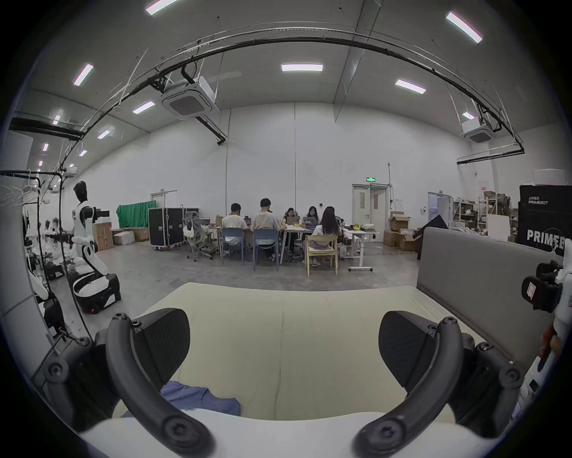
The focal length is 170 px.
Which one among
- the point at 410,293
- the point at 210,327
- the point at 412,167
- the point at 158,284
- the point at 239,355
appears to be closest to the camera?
the point at 239,355

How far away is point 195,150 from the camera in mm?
5947

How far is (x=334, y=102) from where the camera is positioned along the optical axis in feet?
17.126

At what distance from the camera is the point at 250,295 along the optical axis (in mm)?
1191

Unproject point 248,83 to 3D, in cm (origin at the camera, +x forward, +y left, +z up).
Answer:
(420.3, 124.6, 490.4)

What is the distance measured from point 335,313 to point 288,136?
6206 millimetres

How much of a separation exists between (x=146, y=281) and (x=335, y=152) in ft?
21.660

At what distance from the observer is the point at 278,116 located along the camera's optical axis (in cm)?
561.0

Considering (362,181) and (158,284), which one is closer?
(158,284)

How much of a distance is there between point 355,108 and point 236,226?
648.8 cm

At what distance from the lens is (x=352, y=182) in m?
5.741

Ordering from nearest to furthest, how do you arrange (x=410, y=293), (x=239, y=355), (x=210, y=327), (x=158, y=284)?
(x=239, y=355), (x=210, y=327), (x=410, y=293), (x=158, y=284)

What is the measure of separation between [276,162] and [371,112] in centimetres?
458.5

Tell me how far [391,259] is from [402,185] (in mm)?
3734

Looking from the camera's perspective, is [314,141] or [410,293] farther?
[314,141]

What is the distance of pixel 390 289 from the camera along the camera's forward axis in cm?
115.9

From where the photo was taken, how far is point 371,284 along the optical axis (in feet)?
7.906

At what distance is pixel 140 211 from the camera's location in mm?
6099

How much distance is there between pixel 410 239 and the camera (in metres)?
4.299

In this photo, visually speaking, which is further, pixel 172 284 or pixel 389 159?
pixel 389 159

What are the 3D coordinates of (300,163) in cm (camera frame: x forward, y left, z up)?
(578.1, -52.3, 236.5)

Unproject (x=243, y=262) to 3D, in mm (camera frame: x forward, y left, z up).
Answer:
(3627, 933, -729)

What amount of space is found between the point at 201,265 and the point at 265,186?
3.673m
